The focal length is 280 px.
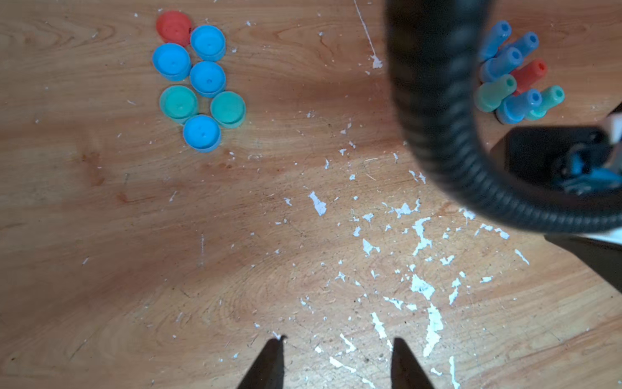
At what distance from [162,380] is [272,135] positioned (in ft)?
0.598

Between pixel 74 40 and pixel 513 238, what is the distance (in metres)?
0.403

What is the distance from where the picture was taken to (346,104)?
25.2cm

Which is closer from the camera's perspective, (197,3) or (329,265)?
(329,265)

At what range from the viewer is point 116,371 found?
19.8cm

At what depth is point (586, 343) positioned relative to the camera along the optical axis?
0.811 feet

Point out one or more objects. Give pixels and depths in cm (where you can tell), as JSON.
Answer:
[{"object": "looping cable", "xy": [432, 80]}, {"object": "loose caps", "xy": [207, 78], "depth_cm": 23.3}]

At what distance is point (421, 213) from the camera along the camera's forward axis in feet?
0.805

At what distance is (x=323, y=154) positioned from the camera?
24.2cm

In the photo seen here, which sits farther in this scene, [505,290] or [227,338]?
[505,290]

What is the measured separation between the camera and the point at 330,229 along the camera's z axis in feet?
0.762

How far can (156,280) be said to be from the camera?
21.0 cm

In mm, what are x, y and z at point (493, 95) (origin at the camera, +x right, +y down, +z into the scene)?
(174, -88, 254)

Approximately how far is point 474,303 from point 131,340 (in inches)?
10.56

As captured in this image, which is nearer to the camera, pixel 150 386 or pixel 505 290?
pixel 150 386

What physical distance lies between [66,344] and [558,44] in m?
0.525

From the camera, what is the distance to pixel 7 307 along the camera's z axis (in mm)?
197

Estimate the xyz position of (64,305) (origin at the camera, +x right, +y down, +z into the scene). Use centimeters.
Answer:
(-16.2, 6.8, 20.1)
